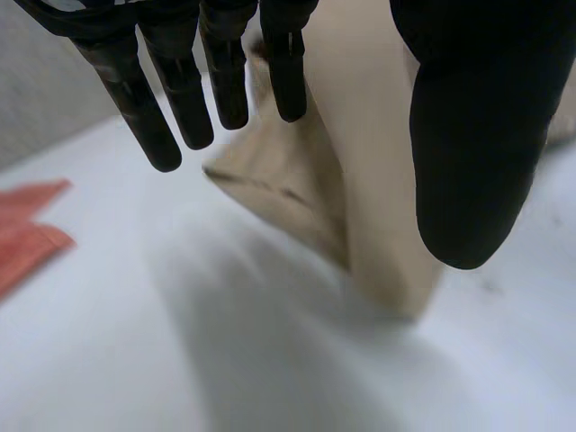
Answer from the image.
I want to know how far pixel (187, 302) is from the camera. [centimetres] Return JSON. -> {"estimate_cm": 21.4}
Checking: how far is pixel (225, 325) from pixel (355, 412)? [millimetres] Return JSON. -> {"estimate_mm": 81}
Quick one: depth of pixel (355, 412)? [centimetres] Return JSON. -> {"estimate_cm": 15.7}
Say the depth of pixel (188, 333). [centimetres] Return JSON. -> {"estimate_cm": 19.7}
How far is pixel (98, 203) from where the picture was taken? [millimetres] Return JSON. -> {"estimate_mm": 356}
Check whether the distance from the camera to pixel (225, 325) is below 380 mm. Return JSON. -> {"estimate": true}
